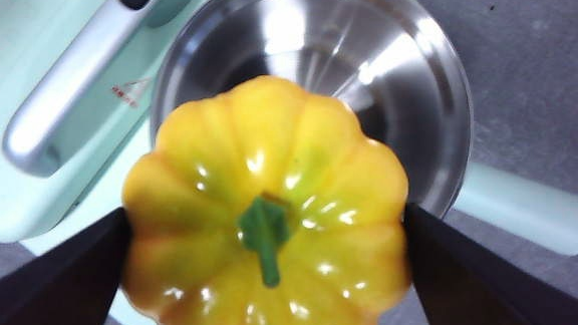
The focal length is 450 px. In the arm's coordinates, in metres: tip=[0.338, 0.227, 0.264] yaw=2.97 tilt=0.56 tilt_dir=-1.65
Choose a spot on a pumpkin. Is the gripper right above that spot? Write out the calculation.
Pumpkin: pixel (267, 220)
Spot straight below the gripper: (268, 221)
Offset right in the image ≈ 0.001 m
Offset up in the image ≈ 0.001 m
Image right, in the arm's axes = (cos(yaw), sin(yaw)) = (cos(2.97), sin(2.97)) = (-0.985, 0.171)
Image up, in the arm's axes = (-sin(yaw), cos(yaw)) = (-0.171, -0.985)
Move = offset right × image right + offset up × image up = 0.001 × (-0.985, 0.171) + 0.001 × (-0.171, -0.985) = (-0.001, -0.001) m
Target = tip + move = (0.338, 0.227) + (-0.001, -0.001) = (0.337, 0.226) m
Length of the move = √((-0.001)² + (-0.001)²) = 0.001 m
Lined up (within 0.02 m)? 0.001 < 0.02, so yes
